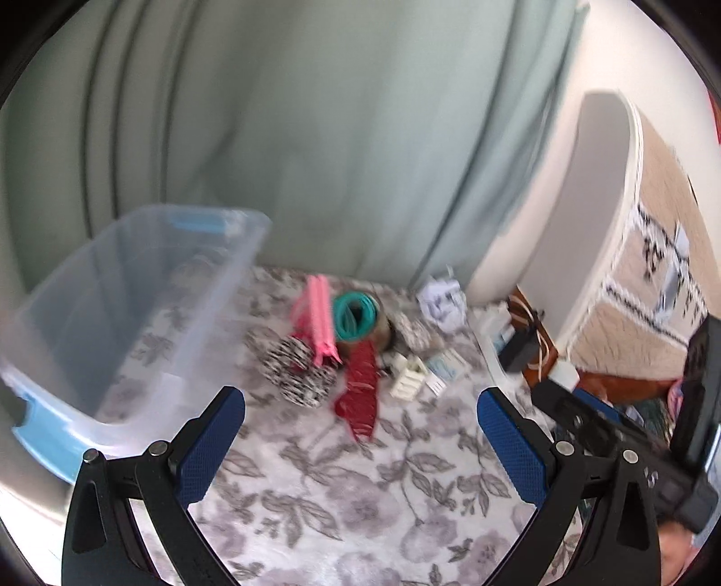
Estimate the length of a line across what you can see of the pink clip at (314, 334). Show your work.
Actual size: about 10.3 cm
Opposite edges: (307, 283), (319, 365)
Size in pixels = sqrt((319 - 307)^2 + (365 - 283)^2) = 83 px
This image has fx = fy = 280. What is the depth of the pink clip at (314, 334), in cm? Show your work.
Distance = focal length * actual size / size in pixels = 280 * 10.3 / 83 = 34.7 cm
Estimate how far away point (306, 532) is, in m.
0.186
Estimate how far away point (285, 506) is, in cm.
20.2
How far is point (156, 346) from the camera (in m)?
0.297
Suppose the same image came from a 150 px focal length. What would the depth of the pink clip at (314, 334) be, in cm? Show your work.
Distance = focal length * actual size / size in pixels = 150 * 10.3 / 83 = 18.6 cm
